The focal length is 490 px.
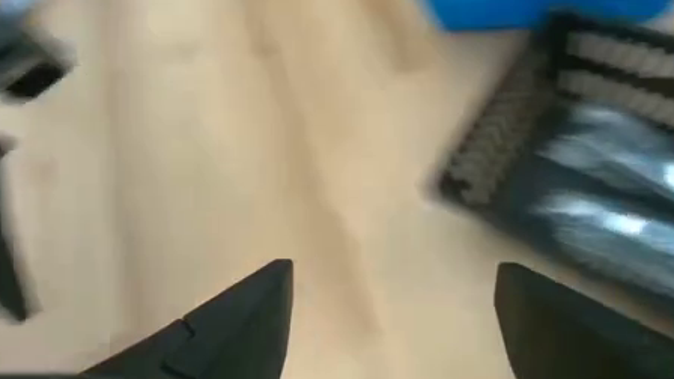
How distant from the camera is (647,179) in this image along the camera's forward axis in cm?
22.2

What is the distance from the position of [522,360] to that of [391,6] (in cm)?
27.5

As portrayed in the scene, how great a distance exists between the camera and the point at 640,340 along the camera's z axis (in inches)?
2.64

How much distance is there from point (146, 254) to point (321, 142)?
12.7 centimetres

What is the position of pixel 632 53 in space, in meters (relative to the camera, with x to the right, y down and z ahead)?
(0.133, -0.061, 0.214)

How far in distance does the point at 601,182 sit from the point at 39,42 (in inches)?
9.82

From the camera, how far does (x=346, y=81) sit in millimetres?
308

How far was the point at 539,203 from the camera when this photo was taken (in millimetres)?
237

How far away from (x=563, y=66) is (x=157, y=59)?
0.280 meters

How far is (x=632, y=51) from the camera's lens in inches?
8.40

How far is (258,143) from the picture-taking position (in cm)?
31.0

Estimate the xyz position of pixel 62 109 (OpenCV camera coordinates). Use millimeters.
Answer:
(-209, -61, 381)

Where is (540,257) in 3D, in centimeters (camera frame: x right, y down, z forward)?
(9.8, 3.3, 23.0)

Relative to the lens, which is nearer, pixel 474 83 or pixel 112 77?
pixel 474 83

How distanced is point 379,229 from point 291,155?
0.246 ft

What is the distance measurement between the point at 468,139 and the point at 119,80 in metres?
0.279

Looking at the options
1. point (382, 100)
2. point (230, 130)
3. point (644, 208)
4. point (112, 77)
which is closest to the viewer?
point (644, 208)

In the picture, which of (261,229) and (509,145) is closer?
(509,145)

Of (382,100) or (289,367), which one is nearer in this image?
(289,367)

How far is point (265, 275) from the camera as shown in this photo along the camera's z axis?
95mm

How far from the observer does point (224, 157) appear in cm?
31.4

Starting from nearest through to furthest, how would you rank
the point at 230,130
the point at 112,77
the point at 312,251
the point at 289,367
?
1. the point at 289,367
2. the point at 312,251
3. the point at 230,130
4. the point at 112,77

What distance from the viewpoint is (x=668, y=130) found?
0.230m
